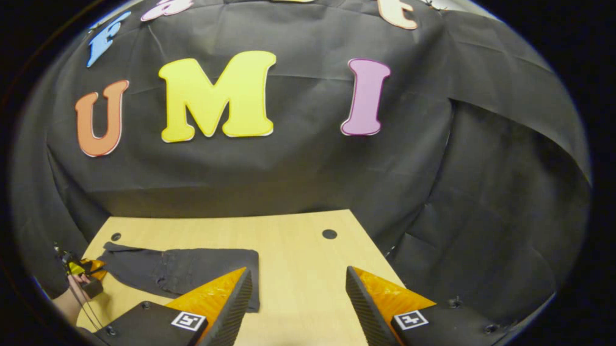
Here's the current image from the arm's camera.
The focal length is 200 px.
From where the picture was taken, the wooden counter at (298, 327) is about 30.3 cm away.
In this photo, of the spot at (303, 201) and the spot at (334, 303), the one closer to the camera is the spot at (334, 303).
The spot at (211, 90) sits 47.0 cm from the camera.
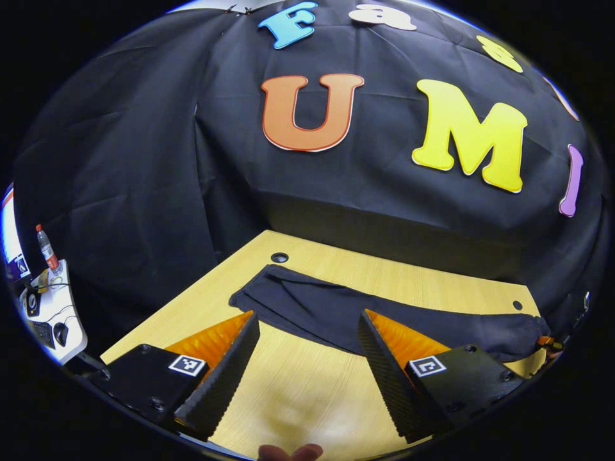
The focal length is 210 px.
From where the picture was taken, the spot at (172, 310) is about 36.0 cm away.
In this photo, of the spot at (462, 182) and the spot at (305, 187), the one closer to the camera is the spot at (462, 182).
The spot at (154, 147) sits 50.0 cm from the camera.
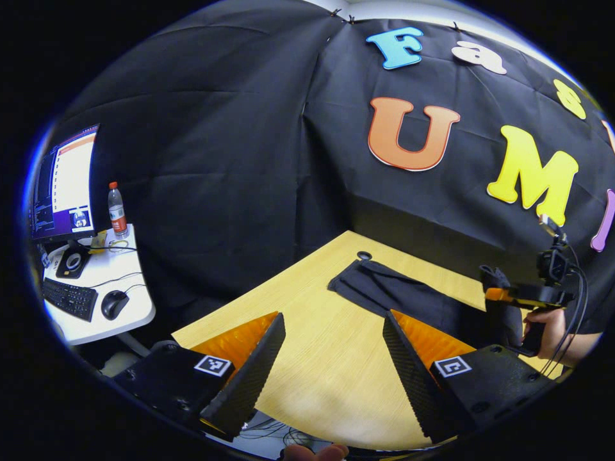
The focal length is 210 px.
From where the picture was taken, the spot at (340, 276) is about 53.1 cm away.
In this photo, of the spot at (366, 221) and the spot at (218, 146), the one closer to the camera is the spot at (218, 146).
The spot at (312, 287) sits 49.2 cm from the camera.
